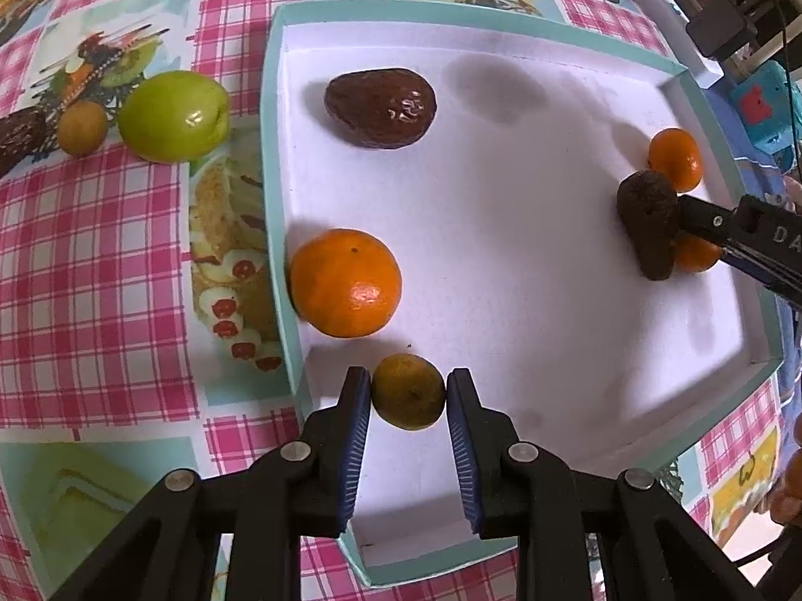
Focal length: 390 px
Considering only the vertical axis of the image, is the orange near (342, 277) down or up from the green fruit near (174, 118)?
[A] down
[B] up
[A]
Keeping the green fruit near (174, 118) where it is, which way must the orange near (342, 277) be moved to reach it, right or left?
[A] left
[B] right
[A]
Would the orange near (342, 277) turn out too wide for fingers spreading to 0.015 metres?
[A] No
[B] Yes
[B]
